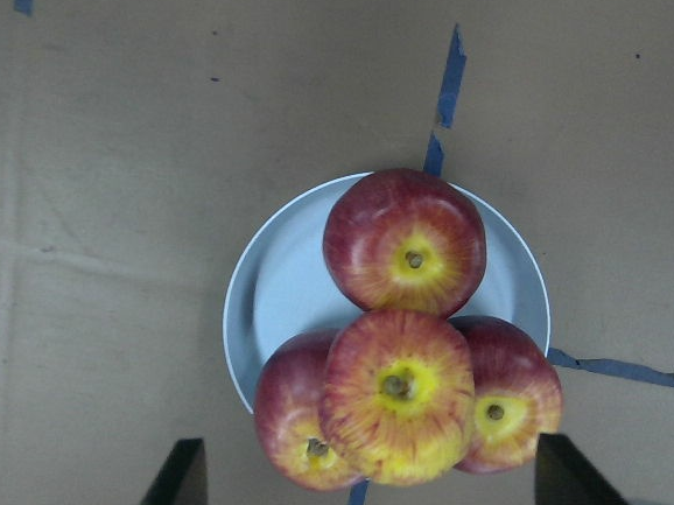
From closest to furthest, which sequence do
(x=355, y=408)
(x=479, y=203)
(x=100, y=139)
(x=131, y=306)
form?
(x=355, y=408), (x=479, y=203), (x=100, y=139), (x=131, y=306)

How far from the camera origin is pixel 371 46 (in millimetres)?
285

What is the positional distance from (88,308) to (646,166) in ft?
1.078

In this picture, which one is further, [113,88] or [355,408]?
[113,88]

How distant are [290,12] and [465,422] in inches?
8.60

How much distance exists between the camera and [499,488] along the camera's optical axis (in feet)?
1.111

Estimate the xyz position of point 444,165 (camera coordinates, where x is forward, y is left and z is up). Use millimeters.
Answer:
(297, -59, 48)

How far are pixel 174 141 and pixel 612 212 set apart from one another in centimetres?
24.7

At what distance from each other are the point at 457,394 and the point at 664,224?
19.0 cm

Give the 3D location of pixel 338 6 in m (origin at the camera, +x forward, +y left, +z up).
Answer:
(0.281, -0.001, 0.129)

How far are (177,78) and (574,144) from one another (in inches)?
8.58

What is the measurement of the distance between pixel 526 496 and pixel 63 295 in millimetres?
310

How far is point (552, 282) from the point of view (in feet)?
1.016

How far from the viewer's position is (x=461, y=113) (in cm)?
29.1

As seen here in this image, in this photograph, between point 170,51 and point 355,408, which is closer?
point 355,408

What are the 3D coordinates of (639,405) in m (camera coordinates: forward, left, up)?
(0.325, -0.182, -0.092)

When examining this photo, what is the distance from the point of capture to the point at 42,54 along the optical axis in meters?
0.290

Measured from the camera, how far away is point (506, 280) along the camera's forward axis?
30.5cm

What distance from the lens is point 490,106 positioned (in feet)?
0.952

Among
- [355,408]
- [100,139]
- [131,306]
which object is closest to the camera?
[355,408]

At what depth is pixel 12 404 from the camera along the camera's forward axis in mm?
335

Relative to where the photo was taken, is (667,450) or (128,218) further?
(667,450)

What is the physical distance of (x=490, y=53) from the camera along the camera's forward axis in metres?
0.284
